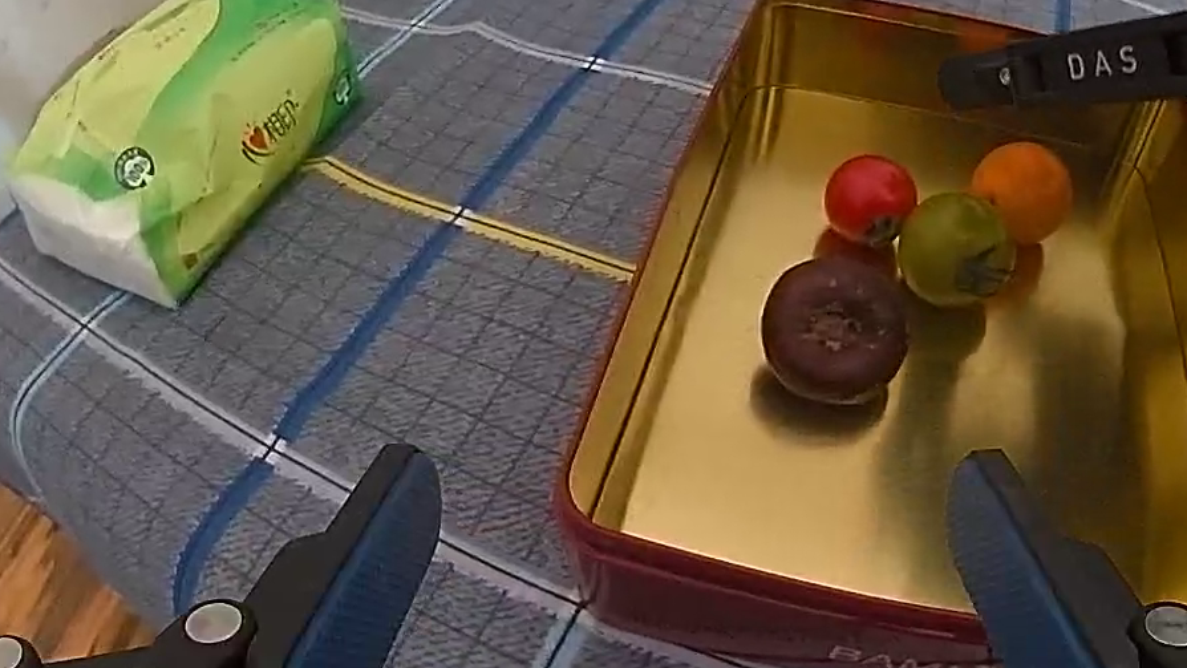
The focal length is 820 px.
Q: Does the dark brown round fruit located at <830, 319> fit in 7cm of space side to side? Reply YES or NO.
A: YES
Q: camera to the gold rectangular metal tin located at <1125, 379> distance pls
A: 0.241m
